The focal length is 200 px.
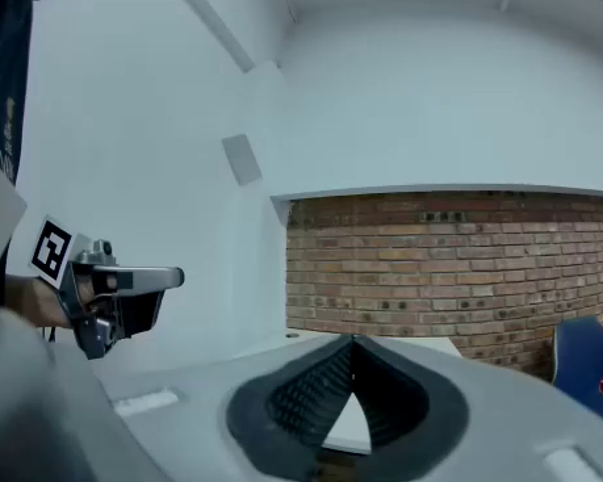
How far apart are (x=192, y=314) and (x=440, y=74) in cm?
161.0

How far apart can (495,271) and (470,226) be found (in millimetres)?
247

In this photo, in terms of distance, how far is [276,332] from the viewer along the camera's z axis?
3.123 ft

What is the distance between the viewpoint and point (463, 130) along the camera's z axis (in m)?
0.623

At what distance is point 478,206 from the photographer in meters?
0.691

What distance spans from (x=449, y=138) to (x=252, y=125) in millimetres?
912

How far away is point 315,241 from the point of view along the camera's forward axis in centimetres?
102.3

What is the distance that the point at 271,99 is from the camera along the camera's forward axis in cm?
103.5

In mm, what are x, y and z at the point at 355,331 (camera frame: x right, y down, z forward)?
(244, 439, 880)

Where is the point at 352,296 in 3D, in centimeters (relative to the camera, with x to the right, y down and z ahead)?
(23.8, 26.6, 90.7)

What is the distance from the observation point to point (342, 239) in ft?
3.163

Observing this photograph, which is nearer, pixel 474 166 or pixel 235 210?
pixel 474 166

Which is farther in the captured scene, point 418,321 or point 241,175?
point 241,175

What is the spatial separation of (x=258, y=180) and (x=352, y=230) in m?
0.522

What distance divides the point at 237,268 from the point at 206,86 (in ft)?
2.874

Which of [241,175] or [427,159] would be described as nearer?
[427,159]

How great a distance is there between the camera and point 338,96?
0.897 m

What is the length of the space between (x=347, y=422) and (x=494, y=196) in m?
1.087

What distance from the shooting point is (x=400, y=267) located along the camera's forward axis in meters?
0.829

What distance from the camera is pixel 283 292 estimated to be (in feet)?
3.427

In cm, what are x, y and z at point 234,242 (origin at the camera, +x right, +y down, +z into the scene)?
(-32.1, 0.6, 96.4)
